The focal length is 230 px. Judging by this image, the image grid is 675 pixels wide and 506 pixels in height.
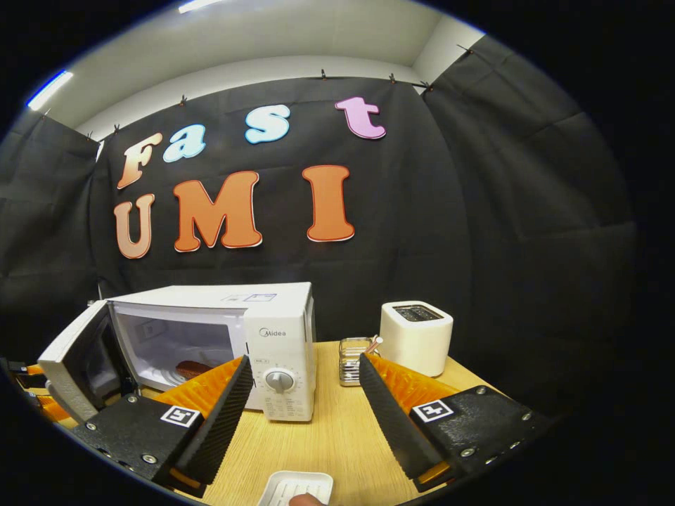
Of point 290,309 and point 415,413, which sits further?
point 290,309

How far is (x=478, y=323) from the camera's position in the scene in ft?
2.177

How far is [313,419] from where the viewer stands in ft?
0.927

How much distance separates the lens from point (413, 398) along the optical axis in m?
0.086

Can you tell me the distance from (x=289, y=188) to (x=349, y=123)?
399 millimetres

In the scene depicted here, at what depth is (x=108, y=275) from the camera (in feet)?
2.044

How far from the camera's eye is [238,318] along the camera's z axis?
0.282 meters

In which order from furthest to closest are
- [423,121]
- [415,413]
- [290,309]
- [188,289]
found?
[423,121], [188,289], [290,309], [415,413]

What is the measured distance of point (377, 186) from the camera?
2.451 feet

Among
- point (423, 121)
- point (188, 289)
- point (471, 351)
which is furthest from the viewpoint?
point (423, 121)

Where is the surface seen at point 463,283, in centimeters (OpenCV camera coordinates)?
(48.5, 12.4, 75.1)

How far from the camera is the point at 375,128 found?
0.757 metres

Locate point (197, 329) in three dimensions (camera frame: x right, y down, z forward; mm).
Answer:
(-389, 251, 511)

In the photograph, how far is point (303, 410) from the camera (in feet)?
0.839

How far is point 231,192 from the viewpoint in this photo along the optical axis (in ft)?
2.287

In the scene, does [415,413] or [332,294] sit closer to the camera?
[415,413]

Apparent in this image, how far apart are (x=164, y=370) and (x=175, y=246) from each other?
1.758 ft

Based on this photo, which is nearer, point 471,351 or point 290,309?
point 290,309

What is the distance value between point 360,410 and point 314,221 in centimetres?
61.5

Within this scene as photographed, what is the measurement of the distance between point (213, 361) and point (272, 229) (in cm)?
49.1

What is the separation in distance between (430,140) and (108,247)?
1.547 meters

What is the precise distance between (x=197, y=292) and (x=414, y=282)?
2.172ft

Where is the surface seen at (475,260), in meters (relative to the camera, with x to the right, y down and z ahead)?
(0.513, 0.026, 0.714)
